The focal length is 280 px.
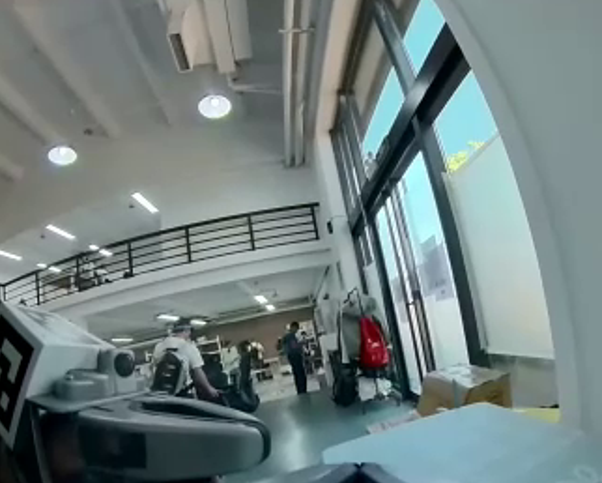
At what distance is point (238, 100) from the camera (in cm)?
541.5

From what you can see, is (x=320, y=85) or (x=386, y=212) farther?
(x=320, y=85)

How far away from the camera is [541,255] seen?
76.4 centimetres

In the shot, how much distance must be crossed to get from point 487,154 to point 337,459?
174.7cm

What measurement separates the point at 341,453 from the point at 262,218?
5.199 m

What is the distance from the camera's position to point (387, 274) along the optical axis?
3399 mm

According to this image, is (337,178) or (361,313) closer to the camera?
(361,313)

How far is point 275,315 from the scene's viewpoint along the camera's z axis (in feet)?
18.133

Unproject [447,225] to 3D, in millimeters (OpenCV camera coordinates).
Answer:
(1025, -156, 1875)

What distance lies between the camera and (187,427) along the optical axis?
0.399 ft

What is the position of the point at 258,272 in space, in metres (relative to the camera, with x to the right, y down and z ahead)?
(-0.781, 0.550, 5.310)

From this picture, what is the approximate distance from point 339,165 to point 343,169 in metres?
0.168

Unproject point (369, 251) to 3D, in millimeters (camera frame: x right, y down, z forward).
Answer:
(963, 125, 4003)

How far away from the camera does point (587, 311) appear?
1.871 ft

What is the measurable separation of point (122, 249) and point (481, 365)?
6.318m

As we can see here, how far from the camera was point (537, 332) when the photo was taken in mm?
1110

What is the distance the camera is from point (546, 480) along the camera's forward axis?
25.3 centimetres

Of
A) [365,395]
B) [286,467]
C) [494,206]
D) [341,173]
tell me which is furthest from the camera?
[341,173]

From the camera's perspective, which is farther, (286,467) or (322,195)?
(322,195)

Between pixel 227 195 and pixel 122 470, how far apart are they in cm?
589.8

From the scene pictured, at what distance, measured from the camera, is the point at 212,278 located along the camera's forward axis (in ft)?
17.398

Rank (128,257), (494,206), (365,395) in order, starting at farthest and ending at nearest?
(128,257), (365,395), (494,206)

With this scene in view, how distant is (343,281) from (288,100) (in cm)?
308.1
